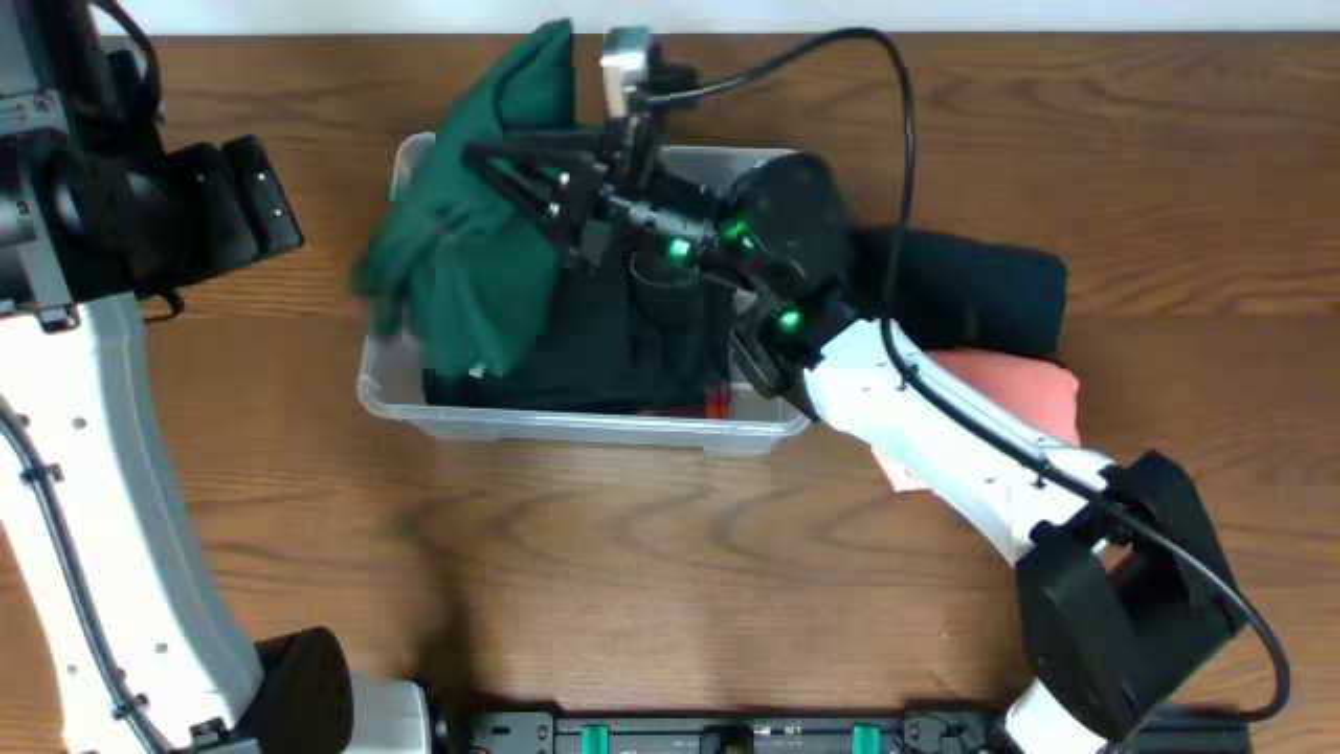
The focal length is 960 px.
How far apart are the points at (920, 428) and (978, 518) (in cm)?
5.6
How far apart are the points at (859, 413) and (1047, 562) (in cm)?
14.8
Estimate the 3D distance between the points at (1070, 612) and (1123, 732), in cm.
7.6
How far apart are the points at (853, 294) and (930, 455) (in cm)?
12.6
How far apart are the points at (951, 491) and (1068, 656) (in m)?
0.101
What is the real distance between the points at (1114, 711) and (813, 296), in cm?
28.4
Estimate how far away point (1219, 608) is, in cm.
46.6
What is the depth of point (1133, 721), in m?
0.455
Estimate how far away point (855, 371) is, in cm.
55.1
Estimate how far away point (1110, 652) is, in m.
0.442
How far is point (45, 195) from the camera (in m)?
0.338
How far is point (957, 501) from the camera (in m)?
0.516
